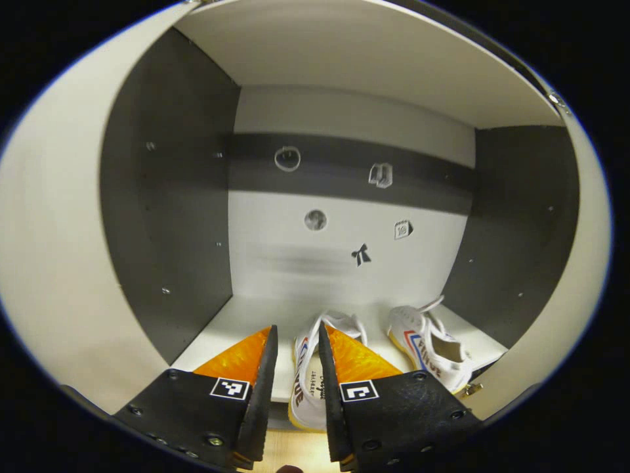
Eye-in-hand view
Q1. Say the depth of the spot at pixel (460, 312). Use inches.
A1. 12.9 in

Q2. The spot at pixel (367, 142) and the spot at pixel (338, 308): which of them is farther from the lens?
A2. The spot at pixel (338, 308)

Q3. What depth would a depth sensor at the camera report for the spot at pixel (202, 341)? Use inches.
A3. 8.9 in

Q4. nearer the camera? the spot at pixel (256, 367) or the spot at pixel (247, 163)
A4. The spot at pixel (256, 367)

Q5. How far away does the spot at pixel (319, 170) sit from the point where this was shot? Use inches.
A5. 13.1 in

